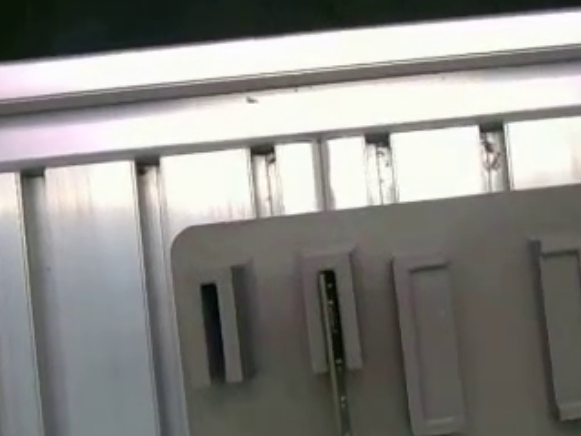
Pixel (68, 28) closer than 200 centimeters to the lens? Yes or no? Yes.
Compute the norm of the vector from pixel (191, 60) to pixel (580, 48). 13.5 centimeters.
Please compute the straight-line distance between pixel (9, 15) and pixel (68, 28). 9.0 centimeters.
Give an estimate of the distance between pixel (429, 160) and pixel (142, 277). 10.6 centimeters.
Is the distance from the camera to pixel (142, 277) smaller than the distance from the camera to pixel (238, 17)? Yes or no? Yes.
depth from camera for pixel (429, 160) 24.6 centimeters.
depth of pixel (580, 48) 24.4 centimeters.
